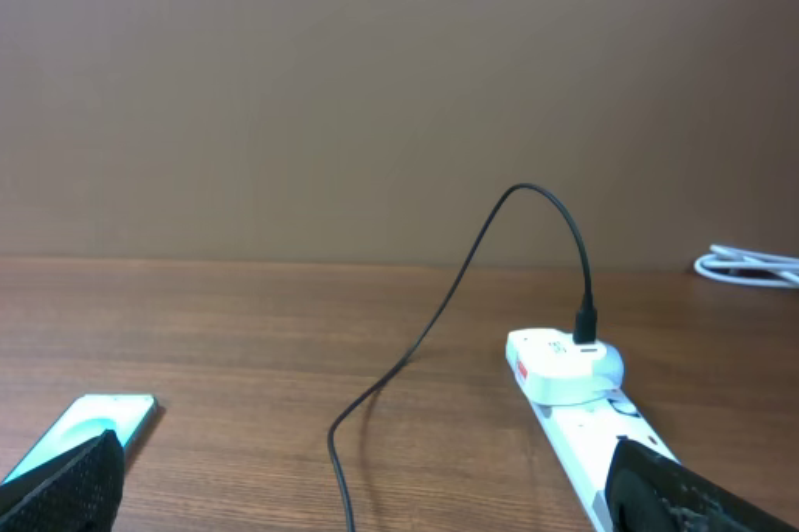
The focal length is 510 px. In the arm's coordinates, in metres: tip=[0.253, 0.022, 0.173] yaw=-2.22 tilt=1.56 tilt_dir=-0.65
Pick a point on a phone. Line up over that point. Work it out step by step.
Phone: at (100, 411)
Spot straight below the gripper: below the picture
Offset right in the picture ≈ -0.210 m
Offset up in the picture ≈ 0.231 m
Picture right, in the arm's axes = (cos(yaw), sin(yaw)) = (cos(-2.22), sin(-2.22)) = (-0.605, -0.797)
Picture up, in the arm's axes = (-sin(yaw), cos(yaw)) = (0.797, -0.605)
Move = offset right * picture right + offset up * picture up = -0.210 * (-0.605, -0.797) + 0.231 * (0.797, -0.605) = (0.311, 0.028) m
Target = tip + move = (0.253, 0.022) + (0.311, 0.028) = (0.564, 0.050) m
Length of the move = sqrt(0.311^2 + 0.028^2) = 0.312 m
Already lined up (within 0.02 m)? 0.312 >= 0.02, so no
